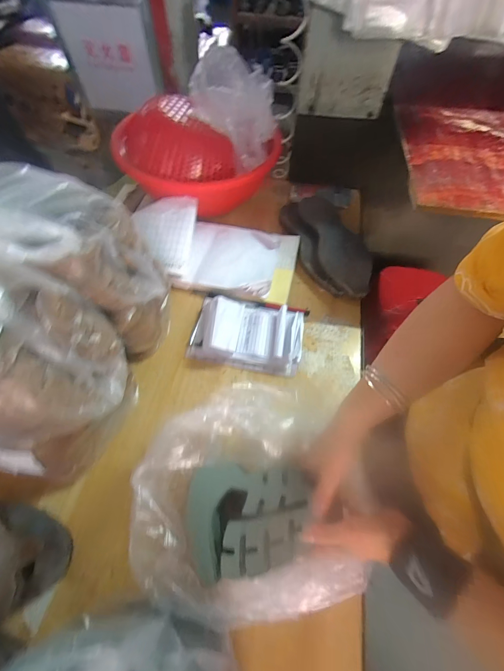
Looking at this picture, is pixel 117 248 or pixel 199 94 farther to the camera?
pixel 199 94

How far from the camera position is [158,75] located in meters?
1.878

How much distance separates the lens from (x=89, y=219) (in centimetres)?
37.5

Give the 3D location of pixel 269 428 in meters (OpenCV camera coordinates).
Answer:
(0.026, 0.138, 0.420)

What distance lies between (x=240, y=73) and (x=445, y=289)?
2.339 feet

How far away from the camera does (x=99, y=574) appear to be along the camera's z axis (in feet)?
1.239

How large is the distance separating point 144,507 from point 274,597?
6.93 inches

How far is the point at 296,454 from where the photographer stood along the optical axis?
1.332 feet

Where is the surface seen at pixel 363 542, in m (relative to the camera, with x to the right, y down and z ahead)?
(0.118, 0.218, 0.299)

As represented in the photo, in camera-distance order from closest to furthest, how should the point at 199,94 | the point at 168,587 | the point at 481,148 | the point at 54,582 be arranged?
the point at 168,587, the point at 54,582, the point at 481,148, the point at 199,94

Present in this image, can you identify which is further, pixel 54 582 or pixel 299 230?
pixel 299 230

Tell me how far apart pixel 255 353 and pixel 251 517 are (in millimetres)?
265

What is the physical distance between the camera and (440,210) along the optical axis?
17.94 inches

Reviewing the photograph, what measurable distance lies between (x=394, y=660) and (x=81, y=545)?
0.793 meters

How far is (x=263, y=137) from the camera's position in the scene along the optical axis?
0.675 m

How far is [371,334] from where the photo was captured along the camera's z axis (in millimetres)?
869

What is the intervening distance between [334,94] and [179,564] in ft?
3.047

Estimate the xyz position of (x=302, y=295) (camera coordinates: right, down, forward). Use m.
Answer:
(0.110, -0.089, 0.617)

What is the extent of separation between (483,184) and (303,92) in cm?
45.6

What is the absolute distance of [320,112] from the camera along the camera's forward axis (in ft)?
2.207

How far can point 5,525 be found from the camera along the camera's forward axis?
1.191ft

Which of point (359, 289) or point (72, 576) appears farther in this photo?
point (359, 289)

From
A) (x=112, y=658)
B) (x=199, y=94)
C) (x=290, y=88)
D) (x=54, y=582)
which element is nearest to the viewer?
(x=112, y=658)
